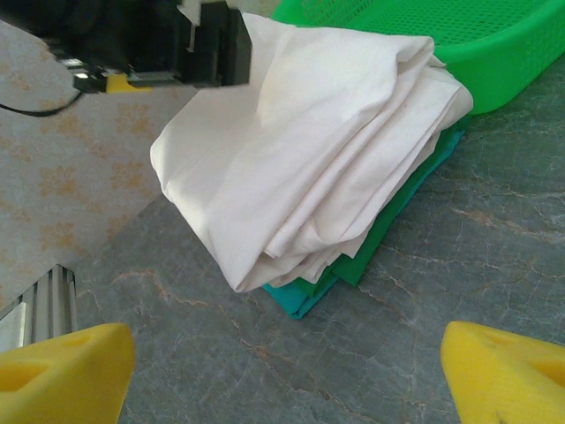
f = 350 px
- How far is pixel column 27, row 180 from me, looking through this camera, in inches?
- 18.9 in
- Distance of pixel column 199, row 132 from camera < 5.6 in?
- No
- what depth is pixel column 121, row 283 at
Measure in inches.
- 17.3 in
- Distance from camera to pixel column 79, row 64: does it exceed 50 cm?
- No
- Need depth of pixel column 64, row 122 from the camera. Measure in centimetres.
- 47.0 cm
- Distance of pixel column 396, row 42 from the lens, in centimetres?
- 23.5 cm
